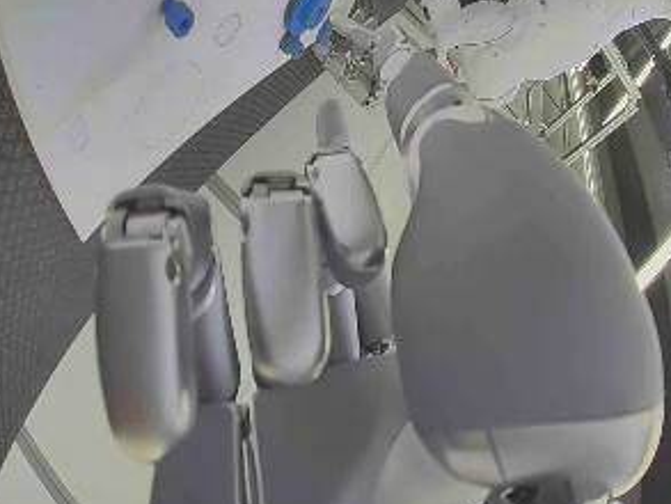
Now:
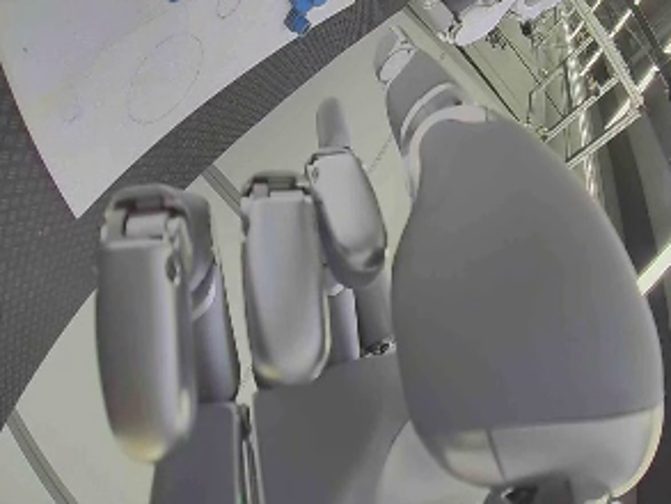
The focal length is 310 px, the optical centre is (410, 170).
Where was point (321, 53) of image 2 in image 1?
[315, 70]
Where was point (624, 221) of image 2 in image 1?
[623, 216]
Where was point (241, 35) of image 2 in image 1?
[240, 60]
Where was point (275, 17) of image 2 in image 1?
[271, 42]
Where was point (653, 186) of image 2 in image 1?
[652, 181]
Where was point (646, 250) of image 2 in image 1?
[646, 244]
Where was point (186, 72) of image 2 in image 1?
[189, 99]
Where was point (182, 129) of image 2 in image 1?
[186, 151]
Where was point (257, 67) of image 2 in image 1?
[256, 87]
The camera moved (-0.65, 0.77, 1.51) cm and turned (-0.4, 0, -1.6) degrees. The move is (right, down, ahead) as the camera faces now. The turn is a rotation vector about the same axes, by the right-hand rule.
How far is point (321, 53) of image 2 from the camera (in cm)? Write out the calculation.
In image 1: (315, 70)
Lens distortion: too large to triangulate
Depth by eye ≈ 48.0 cm
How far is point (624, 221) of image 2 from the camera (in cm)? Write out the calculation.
In image 1: (623, 216)
Lens distortion: too large to triangulate
Depth by eye ≈ 246.2 cm
